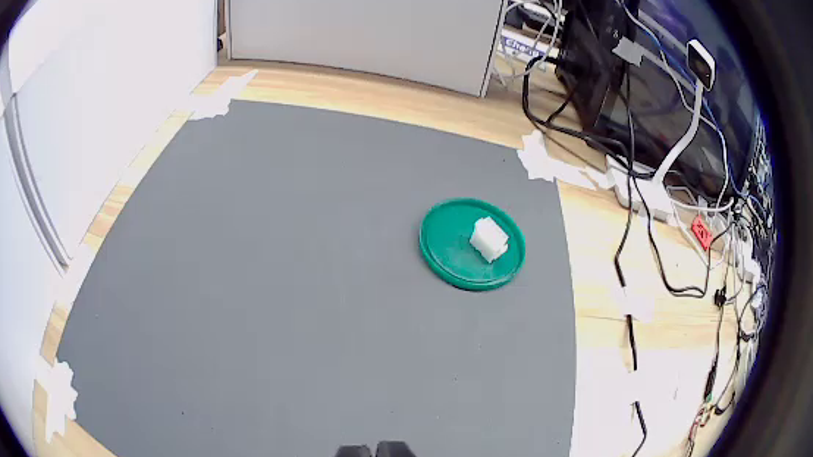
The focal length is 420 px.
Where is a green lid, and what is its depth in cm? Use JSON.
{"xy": [452, 260], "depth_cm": 30.3}
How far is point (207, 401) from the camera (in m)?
0.216
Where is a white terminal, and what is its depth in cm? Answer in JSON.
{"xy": [489, 238], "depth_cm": 30.2}
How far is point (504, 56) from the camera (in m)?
0.578
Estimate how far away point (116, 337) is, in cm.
23.1
